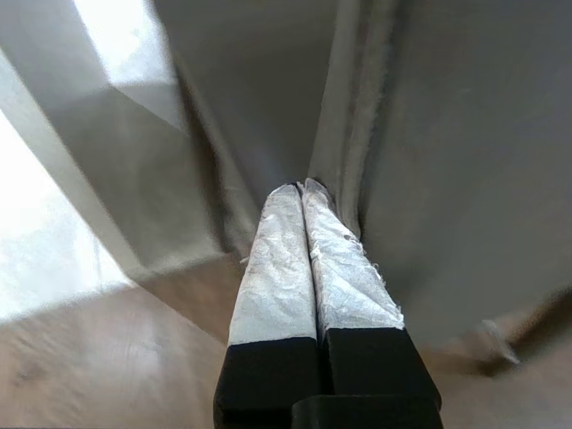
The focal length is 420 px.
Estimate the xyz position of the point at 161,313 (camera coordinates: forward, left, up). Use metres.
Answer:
(0.798, 0.242, -0.191)

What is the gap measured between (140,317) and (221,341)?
0.163 metres

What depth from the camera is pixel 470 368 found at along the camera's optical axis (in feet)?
2.650

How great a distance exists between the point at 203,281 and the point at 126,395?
248 millimetres

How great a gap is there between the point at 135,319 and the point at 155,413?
178 mm

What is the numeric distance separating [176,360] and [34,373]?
25.0 cm

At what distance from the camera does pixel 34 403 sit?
68.3 centimetres

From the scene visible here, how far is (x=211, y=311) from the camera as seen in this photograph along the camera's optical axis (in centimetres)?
81.0

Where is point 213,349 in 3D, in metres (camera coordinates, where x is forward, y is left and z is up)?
(0.769, 0.135, -0.250)

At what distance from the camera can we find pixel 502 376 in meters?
0.804

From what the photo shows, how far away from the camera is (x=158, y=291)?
822 mm

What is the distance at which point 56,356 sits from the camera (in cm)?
73.2

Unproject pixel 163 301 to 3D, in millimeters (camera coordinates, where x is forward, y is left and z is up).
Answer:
(810, 242, -171)

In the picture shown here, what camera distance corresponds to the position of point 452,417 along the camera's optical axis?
0.750 metres

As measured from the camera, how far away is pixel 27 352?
734 millimetres

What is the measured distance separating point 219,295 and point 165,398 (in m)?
0.212

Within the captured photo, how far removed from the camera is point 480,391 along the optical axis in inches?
30.90
